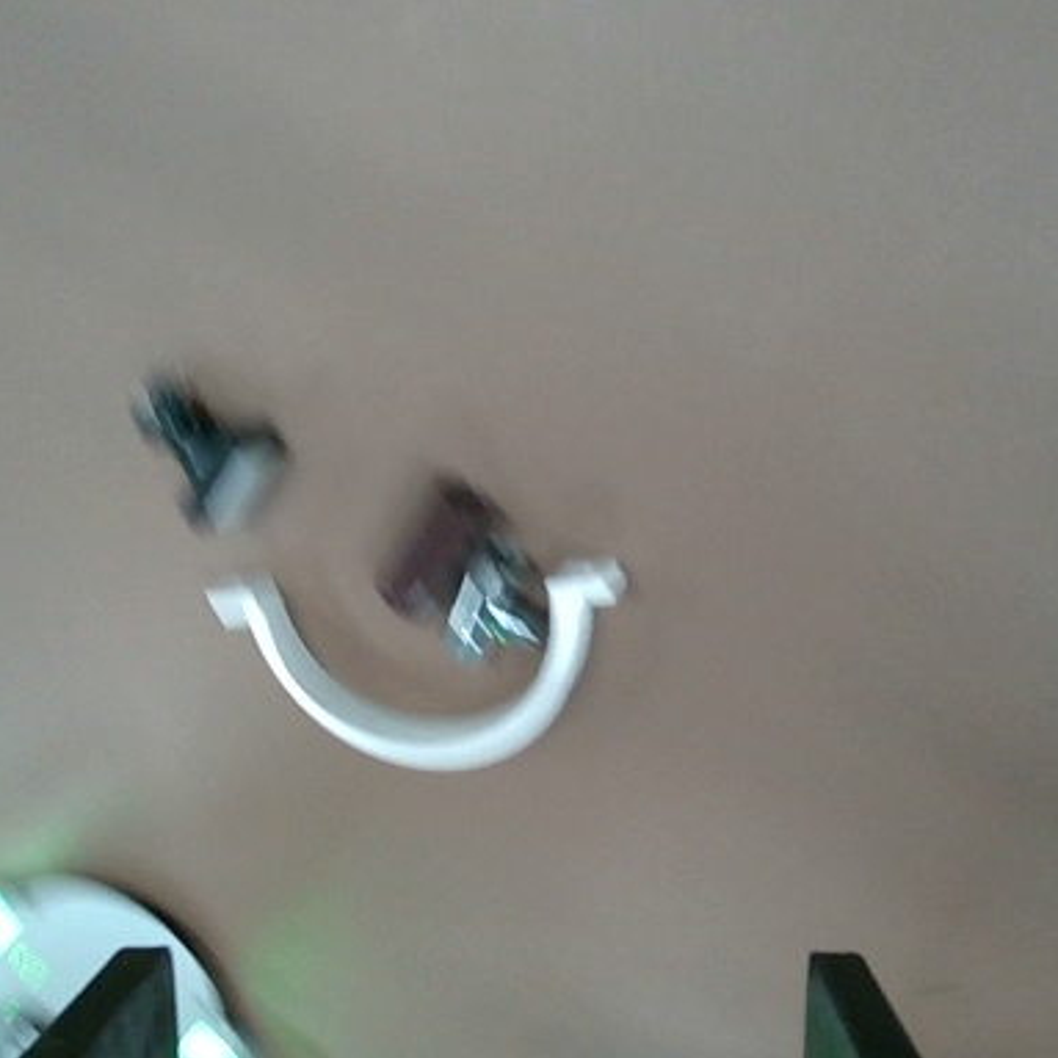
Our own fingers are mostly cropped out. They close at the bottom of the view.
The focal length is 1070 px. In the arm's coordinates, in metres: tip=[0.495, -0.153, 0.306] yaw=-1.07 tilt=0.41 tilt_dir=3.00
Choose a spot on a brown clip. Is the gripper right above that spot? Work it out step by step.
Brown clip: pixel (446, 548)
Going straight down, the gripper lands at: (719, 460)
Error right in the image ≈ -0.114 m
Error up in the image ≈ -0.040 m
Image right, in the arm's axes = (cos(yaw), sin(yaw)) = (cos(-1.07), sin(-1.07)) = (0.480, -0.877)
Image up, in the arm's axes = (-sin(yaw), cos(yaw)) = (0.877, 0.480)
Move = error right · image right + error up · image up = -0.114 · (0.480, -0.877) + (-0.040) · (0.877, 0.480) = (-0.090, 0.081) m
New position = tip + move = (0.495, -0.153) + (-0.090, 0.081) = (0.405, -0.072) m
Distance to move = √((-0.090)² + 0.081²) = 0.121 m
Lined up (within 0.02 m)? 0.121 ≥ 0.02, so no
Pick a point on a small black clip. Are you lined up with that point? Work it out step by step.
Small black clip: pixel (211, 454)
Going straight down, the gripper lands at: (719, 460)
Error right in the image ≈ -0.222 m
Error up in the image ≈ -0.003 m
Image right, in the arm's axes = (cos(yaw), sin(yaw)) = (cos(-1.07), sin(-1.07)) = (0.480, -0.877)
Image up, in the arm's axes = (-sin(yaw), cos(yaw)) = (0.877, 0.480)
Move = error right · image right + error up · image up = -0.222 · (0.480, -0.877) + (-0.003) · (0.877, 0.480) = (-0.109, 0.193) m
New position = tip + move = (0.495, -0.153) + (-0.109, 0.193) = (0.386, 0.040) m
Distance to move = √((-0.109)² + 0.193²) = 0.222 m
Lined up (within 0.02 m)? 0.222 ≥ 0.02, so no
